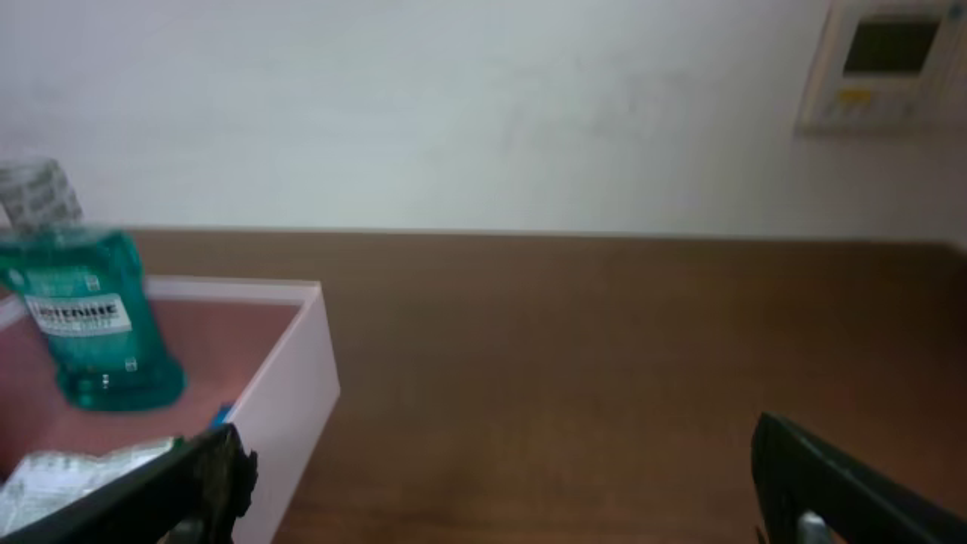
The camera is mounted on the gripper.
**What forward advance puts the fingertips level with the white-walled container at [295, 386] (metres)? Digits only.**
0.159

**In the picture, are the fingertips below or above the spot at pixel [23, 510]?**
above

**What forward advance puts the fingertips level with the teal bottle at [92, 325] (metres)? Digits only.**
0.190

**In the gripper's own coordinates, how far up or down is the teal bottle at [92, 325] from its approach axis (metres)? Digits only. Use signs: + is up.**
-0.087

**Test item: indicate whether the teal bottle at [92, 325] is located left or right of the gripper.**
left

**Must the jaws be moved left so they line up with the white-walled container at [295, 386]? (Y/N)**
Y

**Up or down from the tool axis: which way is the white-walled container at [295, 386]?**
down

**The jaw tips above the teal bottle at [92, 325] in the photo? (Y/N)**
N

